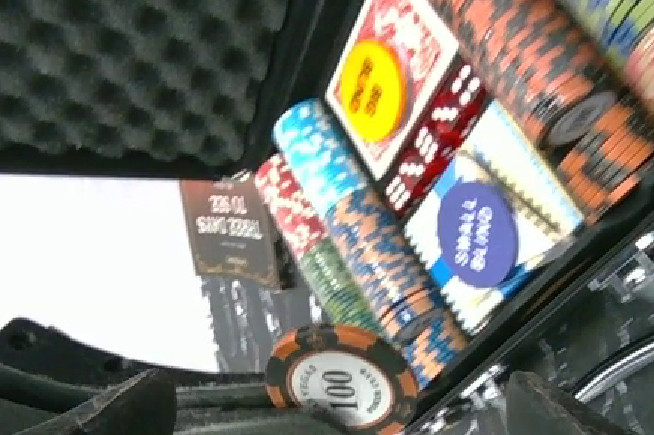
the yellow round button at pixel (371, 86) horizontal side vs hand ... right
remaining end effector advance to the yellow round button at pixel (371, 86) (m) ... 0.21
